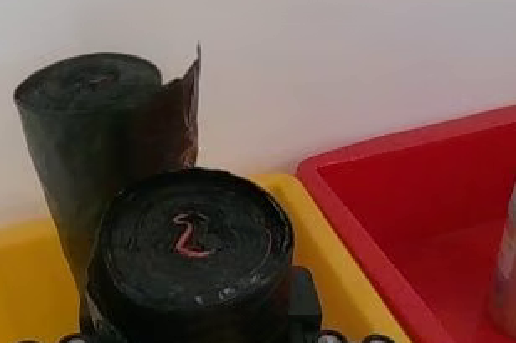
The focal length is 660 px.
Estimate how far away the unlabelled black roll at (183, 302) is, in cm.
15.5
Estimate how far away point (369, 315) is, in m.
0.249
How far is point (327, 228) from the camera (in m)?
0.288
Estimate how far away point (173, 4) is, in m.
0.290
